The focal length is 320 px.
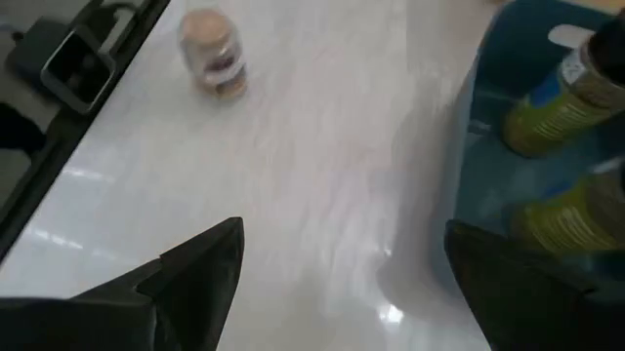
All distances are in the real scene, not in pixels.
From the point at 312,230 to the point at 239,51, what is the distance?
13.9 centimetres

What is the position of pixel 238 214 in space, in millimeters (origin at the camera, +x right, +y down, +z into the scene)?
(-56, 27, 228)

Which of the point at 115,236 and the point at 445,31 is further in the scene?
the point at 445,31

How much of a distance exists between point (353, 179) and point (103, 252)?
18.2cm

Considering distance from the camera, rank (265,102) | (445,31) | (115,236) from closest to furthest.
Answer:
(115,236) → (265,102) → (445,31)

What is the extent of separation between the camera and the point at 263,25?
30.1cm

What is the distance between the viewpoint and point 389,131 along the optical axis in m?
0.264

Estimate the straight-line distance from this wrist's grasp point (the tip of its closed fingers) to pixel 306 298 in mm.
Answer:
118

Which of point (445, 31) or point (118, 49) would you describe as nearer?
point (118, 49)

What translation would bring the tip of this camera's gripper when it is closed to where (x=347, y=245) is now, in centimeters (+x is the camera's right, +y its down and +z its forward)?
(1.1, 3.0, 11.5)

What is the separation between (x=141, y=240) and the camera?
21.6cm

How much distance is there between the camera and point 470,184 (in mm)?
245

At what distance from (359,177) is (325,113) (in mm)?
64

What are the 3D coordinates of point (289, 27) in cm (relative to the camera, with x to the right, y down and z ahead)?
(-2.6, -14.3, 30.2)

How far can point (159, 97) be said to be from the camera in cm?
26.2

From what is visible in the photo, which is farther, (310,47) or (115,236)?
(310,47)

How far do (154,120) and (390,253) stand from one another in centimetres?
21.1

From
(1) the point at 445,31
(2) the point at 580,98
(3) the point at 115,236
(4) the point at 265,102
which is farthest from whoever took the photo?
(1) the point at 445,31

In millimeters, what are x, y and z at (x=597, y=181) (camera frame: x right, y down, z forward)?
(146, 2, 163)

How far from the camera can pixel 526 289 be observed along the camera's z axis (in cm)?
7.1

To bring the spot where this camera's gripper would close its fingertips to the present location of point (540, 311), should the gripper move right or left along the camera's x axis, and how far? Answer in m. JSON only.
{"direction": "right", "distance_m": 0.038}

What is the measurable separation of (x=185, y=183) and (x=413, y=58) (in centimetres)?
23.2

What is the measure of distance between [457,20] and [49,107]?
1.194ft

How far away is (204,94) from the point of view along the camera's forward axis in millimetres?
267

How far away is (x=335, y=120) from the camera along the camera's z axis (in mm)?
265

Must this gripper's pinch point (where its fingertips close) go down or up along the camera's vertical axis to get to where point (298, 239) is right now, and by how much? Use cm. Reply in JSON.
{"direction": "down", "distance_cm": 2.6}

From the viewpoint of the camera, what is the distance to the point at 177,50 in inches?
11.14
